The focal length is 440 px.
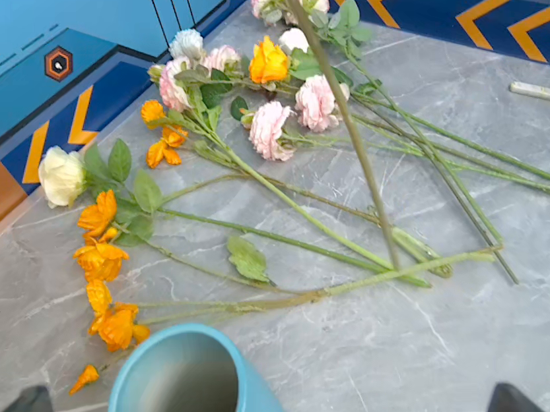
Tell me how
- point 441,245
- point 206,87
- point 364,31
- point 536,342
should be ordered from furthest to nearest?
point 364,31 > point 206,87 > point 441,245 > point 536,342

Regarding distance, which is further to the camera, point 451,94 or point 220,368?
point 451,94

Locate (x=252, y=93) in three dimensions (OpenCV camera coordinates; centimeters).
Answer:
(-3.6, -16.6, 68.1)

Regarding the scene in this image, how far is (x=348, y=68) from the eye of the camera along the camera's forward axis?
68.9cm

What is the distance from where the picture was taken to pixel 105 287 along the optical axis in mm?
472

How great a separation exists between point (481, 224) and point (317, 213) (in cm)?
18.5

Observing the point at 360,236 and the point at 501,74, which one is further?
the point at 501,74

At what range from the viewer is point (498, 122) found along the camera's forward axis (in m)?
0.583

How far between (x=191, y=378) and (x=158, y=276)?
0.265 metres

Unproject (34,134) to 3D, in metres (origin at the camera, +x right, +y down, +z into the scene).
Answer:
(-0.343, -0.097, 0.622)

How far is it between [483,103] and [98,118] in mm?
581

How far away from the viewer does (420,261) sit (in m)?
0.487

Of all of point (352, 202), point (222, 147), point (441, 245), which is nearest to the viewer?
point (441, 245)

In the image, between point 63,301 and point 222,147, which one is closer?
point 63,301

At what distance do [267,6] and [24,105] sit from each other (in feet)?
1.345

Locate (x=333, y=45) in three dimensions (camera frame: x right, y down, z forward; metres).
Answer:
(0.098, -0.255, 0.725)

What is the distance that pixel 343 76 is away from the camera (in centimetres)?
66.4

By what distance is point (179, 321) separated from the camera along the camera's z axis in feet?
1.601

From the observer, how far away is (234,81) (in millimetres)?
652

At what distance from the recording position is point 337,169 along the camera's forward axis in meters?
0.575

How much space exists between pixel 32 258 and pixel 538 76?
0.720 meters

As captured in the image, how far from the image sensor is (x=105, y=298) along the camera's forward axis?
1.516 ft

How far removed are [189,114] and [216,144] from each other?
0.062 meters
